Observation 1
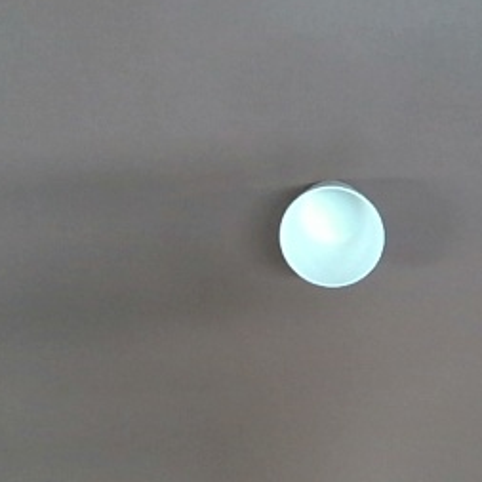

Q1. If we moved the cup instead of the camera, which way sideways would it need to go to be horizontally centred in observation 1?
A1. Left

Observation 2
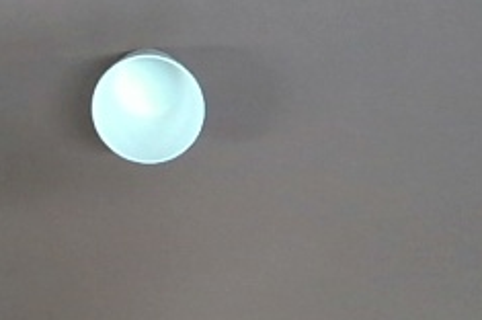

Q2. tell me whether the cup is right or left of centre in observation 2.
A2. Left

